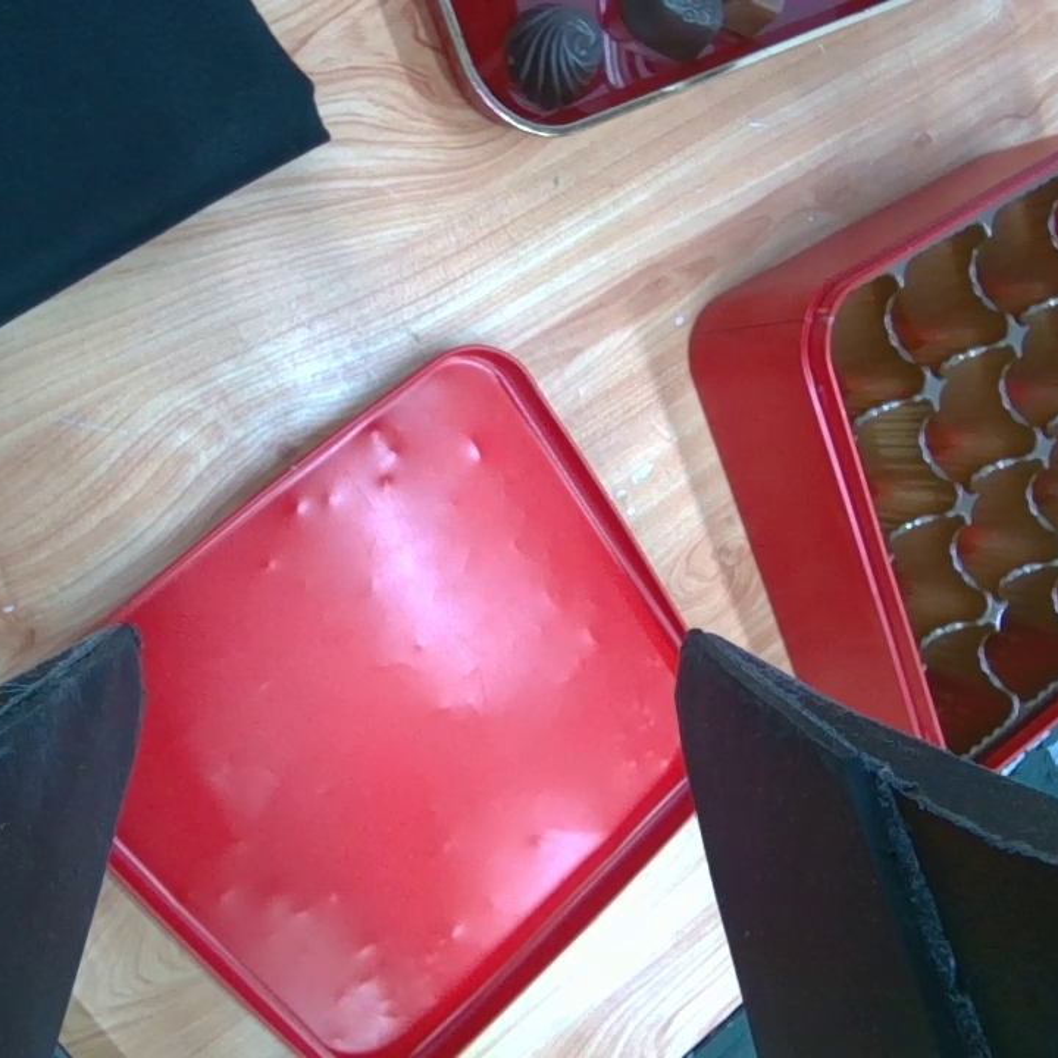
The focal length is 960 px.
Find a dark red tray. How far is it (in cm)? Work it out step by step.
Location: (409, 795)
Edge pixels: (171, 927), (634, 545)
Apparent size = √((634 − 171)² + (927 − 545)²) = 600 px
True size ≈ 19.1 cm
Depth = focal length × true size ÷ apparent size = 960 × 19.1 ÷ 600 = 30.6 cm
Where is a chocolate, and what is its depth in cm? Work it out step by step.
Location: (553, 46)
Edge pixels: (506, 56), (603, 56)
Apparent size = 603 − 506 = 97 px
True size ≈ 2.9 cm
Depth = focal length × true size ÷ apparent size = 960 × 2.9 ÷ 97 = 28.7 cm
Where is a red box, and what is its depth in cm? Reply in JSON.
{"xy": [958, 372], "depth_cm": 32.8}
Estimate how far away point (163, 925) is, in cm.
27.7
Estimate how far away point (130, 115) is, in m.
0.240
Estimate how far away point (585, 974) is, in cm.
34.5
